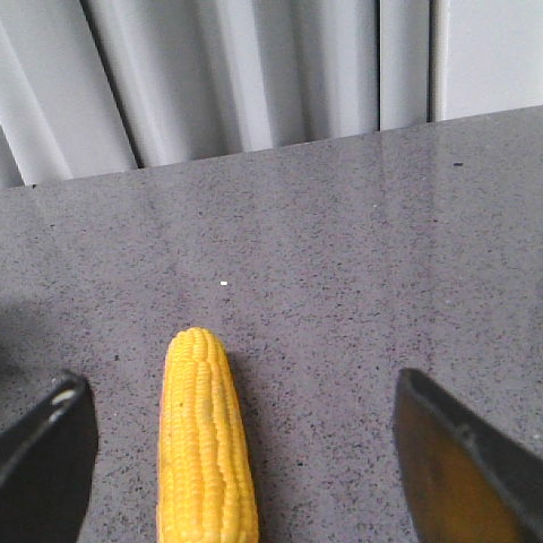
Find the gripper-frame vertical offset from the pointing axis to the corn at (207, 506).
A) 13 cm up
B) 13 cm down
B) 13 cm down

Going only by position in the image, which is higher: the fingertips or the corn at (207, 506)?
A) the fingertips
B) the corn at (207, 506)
A) the fingertips

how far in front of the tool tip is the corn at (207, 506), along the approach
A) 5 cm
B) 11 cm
B) 11 cm

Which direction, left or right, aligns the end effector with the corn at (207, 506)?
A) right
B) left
B) left

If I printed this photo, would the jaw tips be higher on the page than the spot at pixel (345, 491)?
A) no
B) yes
B) yes

